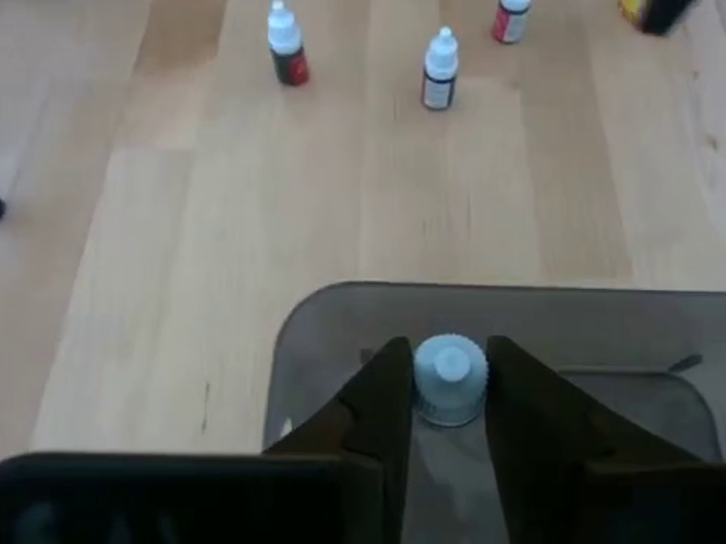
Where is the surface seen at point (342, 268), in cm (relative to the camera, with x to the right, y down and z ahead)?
(-1.0, -0.2, 25.2)

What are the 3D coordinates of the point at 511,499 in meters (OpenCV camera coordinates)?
(0.022, 0.034, 0.071)

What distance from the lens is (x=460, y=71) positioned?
303mm

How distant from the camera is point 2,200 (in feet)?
0.890

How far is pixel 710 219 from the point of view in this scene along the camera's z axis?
25.8 cm

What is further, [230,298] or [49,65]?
[49,65]

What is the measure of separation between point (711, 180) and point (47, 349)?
0.361 meters

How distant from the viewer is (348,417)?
68 mm

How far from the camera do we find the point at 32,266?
0.837 feet

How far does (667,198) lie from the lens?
10.37 inches

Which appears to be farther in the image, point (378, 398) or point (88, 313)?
point (88, 313)

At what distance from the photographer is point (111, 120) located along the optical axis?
29.2 centimetres

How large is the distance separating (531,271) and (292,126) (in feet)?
0.519

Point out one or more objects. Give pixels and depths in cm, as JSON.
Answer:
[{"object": "small white-capped food coloring bottle", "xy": [448, 375], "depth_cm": 8.9}]

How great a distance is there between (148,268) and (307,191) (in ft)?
0.296

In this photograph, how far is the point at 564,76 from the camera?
11.84 inches

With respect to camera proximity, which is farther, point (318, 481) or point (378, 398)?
point (378, 398)

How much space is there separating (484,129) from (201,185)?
16.4cm
